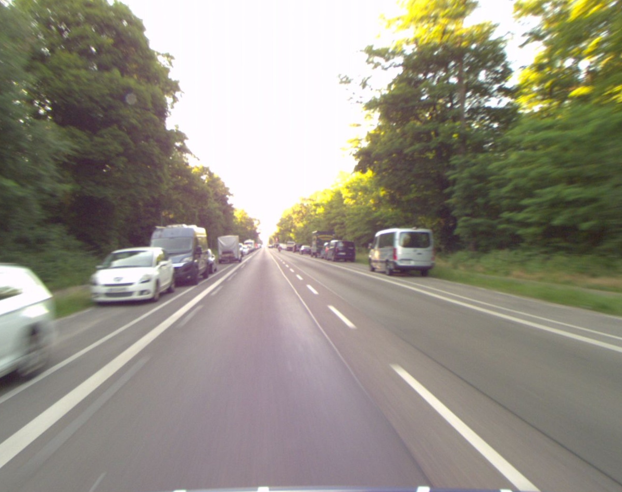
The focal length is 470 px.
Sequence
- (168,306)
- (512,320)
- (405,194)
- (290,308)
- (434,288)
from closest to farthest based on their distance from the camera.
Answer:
(512,320)
(290,308)
(168,306)
(434,288)
(405,194)

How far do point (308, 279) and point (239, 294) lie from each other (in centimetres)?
638

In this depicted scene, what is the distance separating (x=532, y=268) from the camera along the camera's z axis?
77.4 feet

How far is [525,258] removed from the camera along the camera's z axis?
25.9m

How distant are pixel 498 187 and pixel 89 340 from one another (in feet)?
88.1

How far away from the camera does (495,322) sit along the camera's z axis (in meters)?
10.6

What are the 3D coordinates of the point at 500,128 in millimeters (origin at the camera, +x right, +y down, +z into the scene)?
(12373, -7835, 33253)

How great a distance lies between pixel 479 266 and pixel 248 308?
19.2 m

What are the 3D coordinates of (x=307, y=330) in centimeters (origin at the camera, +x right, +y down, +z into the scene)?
(-12, 161, 913)

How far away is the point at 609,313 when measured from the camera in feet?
41.0

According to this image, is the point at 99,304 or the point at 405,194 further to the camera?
the point at 405,194

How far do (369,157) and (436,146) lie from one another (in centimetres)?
590

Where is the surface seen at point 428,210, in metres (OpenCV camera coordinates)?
(8.11, -2.55, 35.07)

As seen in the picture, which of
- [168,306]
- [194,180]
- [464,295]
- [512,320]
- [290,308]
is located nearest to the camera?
[512,320]

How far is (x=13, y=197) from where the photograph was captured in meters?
16.9

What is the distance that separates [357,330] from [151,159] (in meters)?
24.1

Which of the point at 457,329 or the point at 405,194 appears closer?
the point at 457,329

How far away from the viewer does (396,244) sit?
23.1 metres

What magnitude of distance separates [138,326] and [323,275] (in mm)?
14559

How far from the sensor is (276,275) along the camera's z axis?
80.6 feet

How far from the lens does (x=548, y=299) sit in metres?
15.0

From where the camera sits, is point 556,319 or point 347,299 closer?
point 556,319

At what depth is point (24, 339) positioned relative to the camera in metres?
5.35
